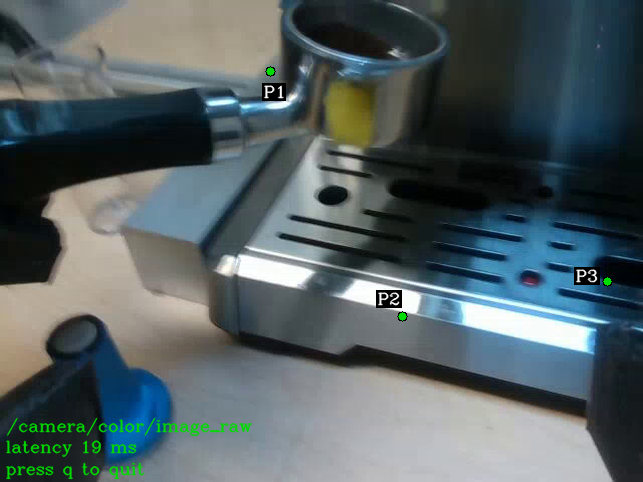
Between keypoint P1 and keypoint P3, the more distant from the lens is keypoint P1.
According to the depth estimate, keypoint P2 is 28.8 cm from the camera.
